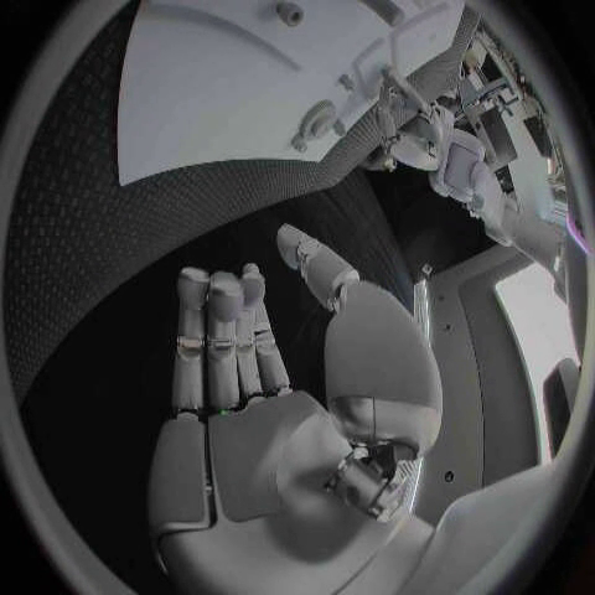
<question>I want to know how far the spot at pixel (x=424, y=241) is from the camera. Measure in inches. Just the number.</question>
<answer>112.7</answer>
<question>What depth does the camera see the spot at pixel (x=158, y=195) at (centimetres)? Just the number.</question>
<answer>12.5</answer>
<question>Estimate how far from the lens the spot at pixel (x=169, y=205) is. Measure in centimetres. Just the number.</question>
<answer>14.9</answer>
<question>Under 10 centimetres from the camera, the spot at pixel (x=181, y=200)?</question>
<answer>No.</answer>
